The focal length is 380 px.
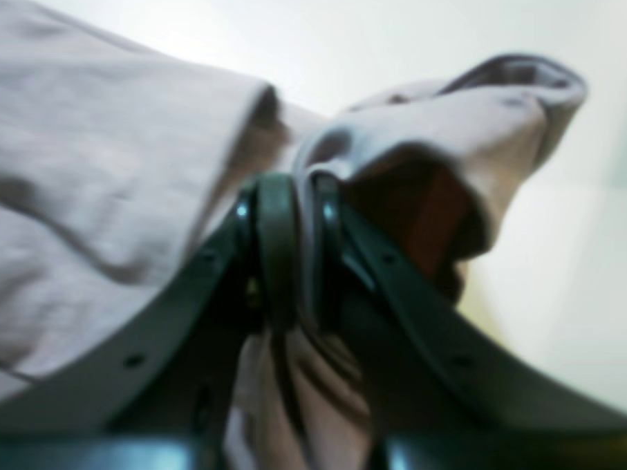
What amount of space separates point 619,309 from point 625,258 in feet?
0.104

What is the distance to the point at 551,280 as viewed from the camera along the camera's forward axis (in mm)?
227

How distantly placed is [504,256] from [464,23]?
15.6 centimetres

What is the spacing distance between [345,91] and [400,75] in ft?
0.125

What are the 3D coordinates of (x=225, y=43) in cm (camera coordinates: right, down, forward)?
(-5.4, -11.6, 22.5)

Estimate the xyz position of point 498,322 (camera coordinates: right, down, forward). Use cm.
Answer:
(10.3, 4.9, 21.7)

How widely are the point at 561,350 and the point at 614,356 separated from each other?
0.034m

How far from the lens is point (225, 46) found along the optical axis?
22.5 cm

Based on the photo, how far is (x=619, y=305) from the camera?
23.0cm

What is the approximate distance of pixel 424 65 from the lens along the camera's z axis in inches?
9.54

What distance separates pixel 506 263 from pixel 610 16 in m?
0.205

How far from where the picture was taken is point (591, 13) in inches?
10.64

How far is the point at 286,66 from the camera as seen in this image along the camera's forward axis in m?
0.228

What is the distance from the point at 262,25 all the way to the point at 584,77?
218 mm

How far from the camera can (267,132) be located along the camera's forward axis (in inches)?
8.01

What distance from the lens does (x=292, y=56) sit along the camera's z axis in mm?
230

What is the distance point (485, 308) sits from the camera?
0.218 metres

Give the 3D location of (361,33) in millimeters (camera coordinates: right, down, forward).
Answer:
(31, -128, 240)
